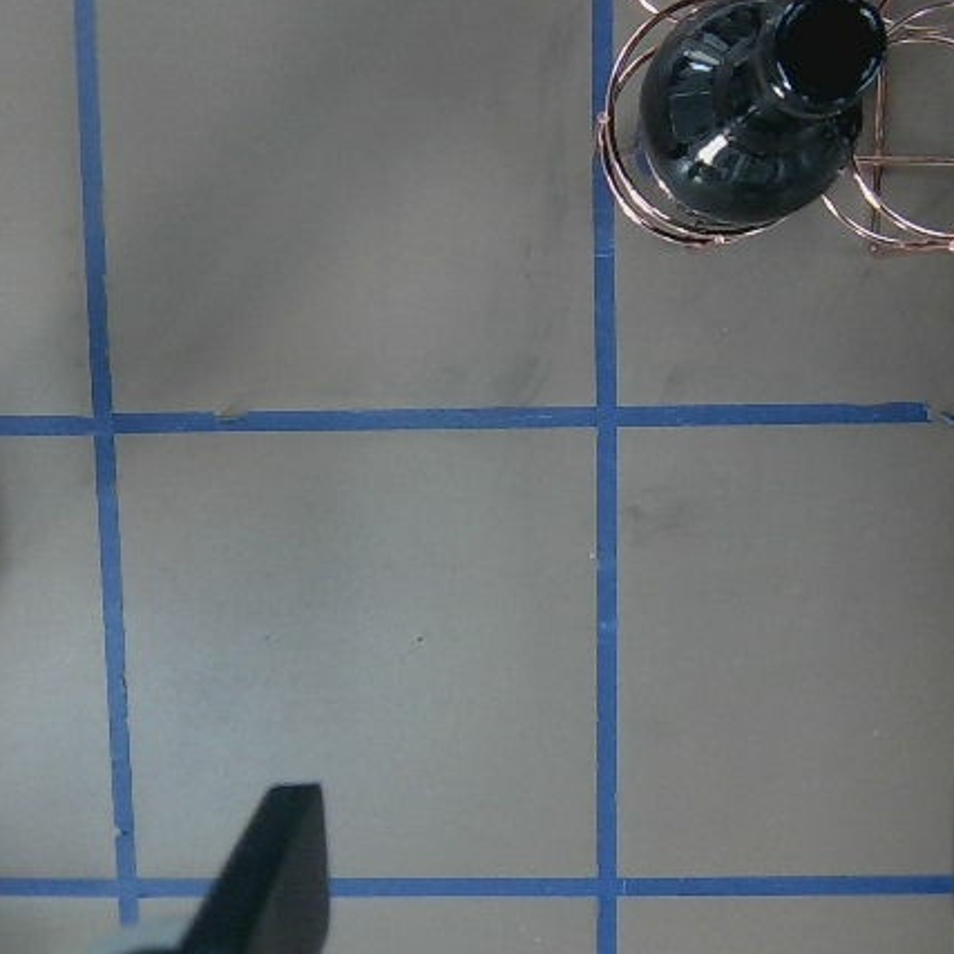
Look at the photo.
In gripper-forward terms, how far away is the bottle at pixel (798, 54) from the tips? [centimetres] 8.6 cm
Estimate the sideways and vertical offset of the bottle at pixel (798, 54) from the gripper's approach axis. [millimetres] right by 42 mm and up by 134 mm
